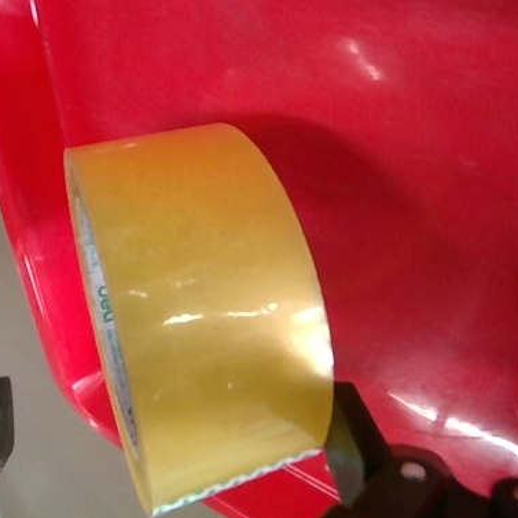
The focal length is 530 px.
offset from gripper axis to the tape = Right by 1.1 cm and up by 3.6 cm.
